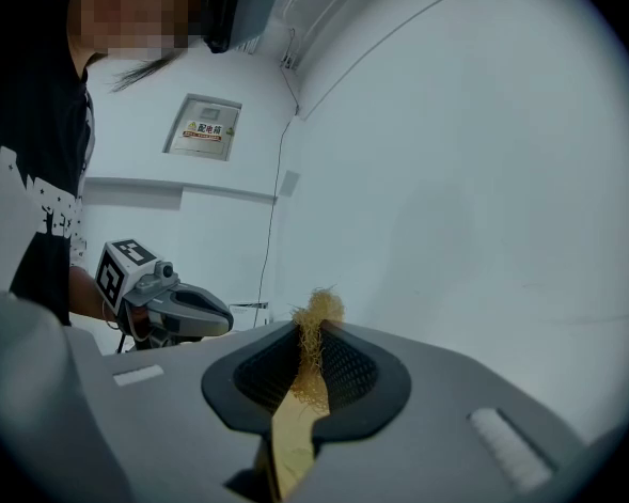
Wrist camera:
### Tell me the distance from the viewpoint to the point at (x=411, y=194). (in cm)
Roughly 43.8 centimeters.

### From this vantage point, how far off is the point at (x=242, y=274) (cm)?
It's 114.2 centimeters away.

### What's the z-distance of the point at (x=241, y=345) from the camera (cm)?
6.7 centimeters or so.

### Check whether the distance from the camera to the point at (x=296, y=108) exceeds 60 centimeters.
Yes

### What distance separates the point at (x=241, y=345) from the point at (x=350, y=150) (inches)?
31.8 inches

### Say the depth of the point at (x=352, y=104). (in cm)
Roughly 62.2 centimeters from the viewpoint.

